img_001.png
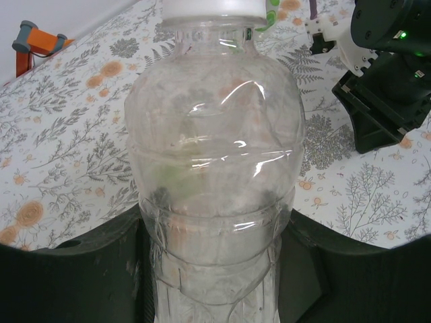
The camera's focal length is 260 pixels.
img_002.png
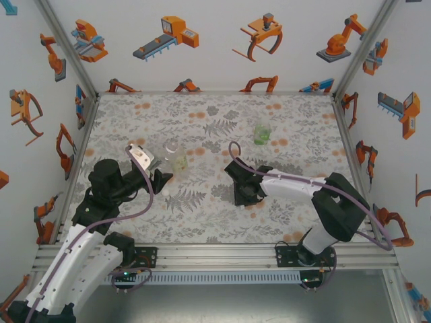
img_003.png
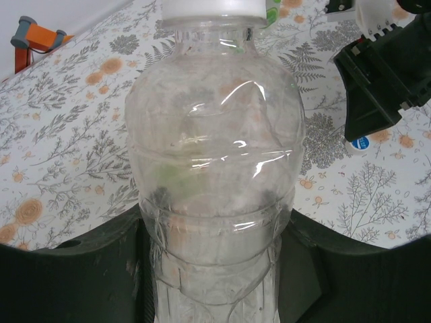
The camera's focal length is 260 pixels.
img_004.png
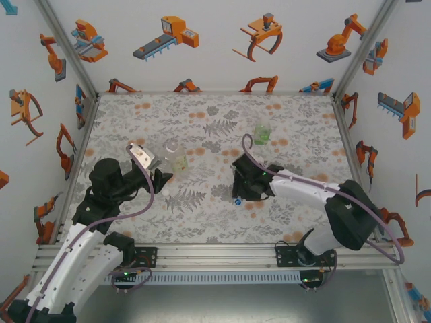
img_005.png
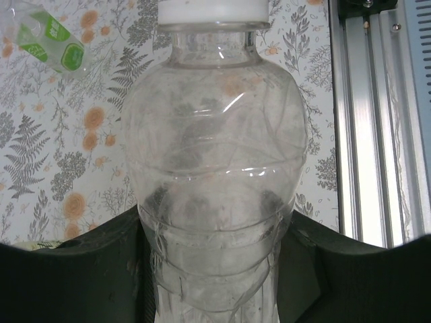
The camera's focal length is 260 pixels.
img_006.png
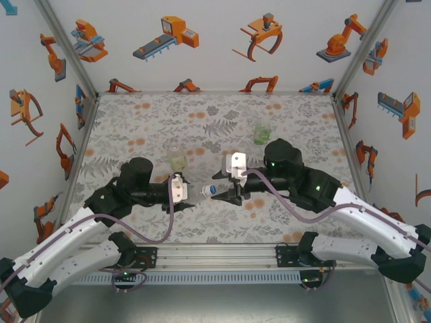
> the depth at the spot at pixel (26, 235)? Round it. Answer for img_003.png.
0.37 m.
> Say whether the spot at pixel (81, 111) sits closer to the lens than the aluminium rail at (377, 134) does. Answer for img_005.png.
Nope.
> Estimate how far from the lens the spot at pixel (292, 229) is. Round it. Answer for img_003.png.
0.09 m.
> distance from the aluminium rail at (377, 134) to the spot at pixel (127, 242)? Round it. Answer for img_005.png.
0.33 m.
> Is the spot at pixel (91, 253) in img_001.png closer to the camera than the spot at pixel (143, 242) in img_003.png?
Yep.
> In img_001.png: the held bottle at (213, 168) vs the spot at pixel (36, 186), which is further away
The spot at pixel (36, 186).
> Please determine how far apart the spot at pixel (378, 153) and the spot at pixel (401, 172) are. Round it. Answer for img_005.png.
0.03 m.
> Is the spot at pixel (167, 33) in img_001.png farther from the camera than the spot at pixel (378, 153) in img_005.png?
Yep.
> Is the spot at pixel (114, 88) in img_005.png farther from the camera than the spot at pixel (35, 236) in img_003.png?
Yep.
